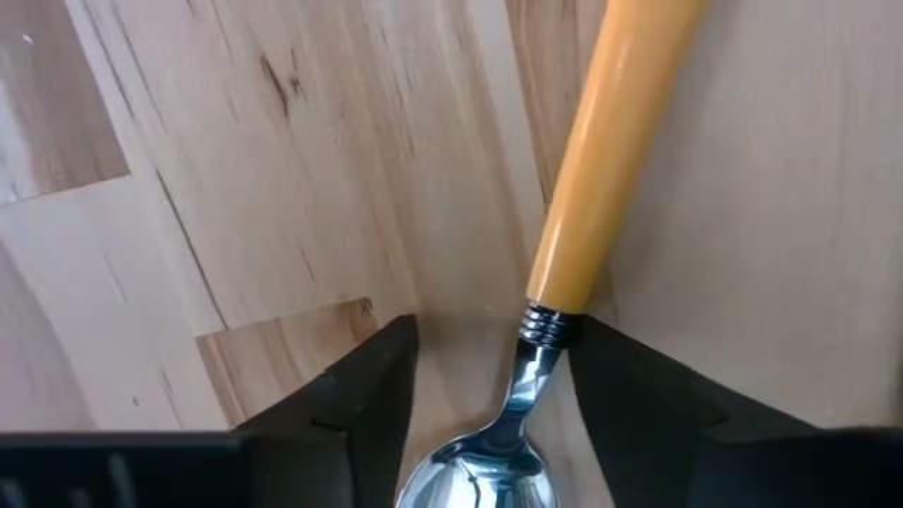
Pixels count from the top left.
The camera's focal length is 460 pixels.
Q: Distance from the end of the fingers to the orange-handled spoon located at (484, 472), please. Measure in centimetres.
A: My estimate: 3 centimetres.
